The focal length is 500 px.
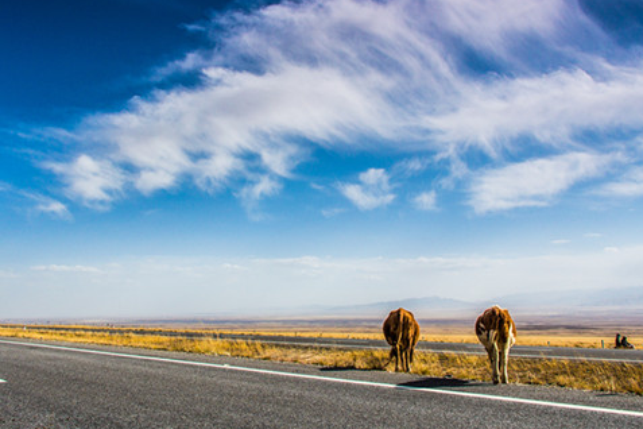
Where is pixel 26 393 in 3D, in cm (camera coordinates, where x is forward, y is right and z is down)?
(675, -406, 247)

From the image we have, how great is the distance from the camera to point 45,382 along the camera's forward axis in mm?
7726

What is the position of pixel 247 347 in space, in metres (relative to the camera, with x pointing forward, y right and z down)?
(19.15, -2.87, 5.11)

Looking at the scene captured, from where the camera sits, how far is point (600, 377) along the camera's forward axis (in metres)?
14.5

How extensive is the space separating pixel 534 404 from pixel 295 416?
9.39 feet

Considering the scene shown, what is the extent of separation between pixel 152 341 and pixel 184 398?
1641cm

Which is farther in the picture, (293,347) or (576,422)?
(293,347)

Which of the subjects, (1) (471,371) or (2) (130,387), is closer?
(2) (130,387)

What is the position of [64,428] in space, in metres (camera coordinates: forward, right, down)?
(4.85, -2.53, 2.10)

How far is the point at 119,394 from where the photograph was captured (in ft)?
21.8

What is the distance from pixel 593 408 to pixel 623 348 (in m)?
25.7

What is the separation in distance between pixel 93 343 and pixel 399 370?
13.8 metres

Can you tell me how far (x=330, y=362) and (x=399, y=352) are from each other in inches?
146

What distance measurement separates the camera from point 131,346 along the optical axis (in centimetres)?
1848

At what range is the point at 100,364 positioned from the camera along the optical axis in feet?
33.4

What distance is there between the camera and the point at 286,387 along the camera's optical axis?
7.20 metres

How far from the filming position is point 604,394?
23.0 ft

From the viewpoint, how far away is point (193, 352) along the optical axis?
15362mm

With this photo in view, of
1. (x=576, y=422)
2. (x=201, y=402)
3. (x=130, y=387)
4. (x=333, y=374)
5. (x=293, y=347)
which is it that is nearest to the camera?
(x=576, y=422)

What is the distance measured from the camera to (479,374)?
44.1ft

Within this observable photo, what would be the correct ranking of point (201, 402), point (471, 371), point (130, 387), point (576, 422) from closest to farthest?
point (576, 422) → point (201, 402) → point (130, 387) → point (471, 371)

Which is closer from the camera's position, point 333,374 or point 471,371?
point 333,374

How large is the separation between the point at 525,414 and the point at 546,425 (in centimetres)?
52
